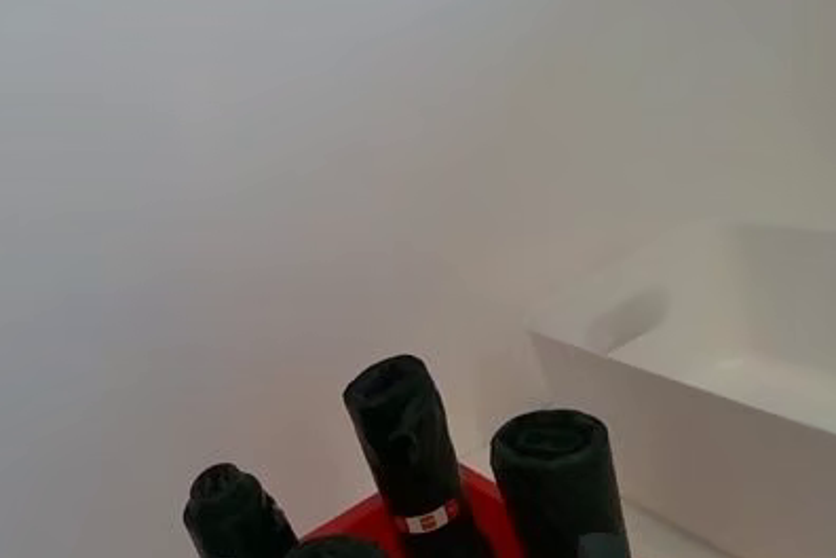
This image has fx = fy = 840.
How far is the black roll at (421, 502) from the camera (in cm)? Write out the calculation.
Physical size ~ 3.7 cm
Edge pixels: (392, 514), (461, 487)
Apparent size = sqrt((461 - 392)**2 + (514 - 487)**2) = 74 px
Depth = focal length * physical size / apparent size = 840 * 3.7 / 74 = 42.0 cm
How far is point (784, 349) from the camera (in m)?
0.590
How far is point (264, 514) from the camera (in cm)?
36.0
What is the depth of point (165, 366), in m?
0.508
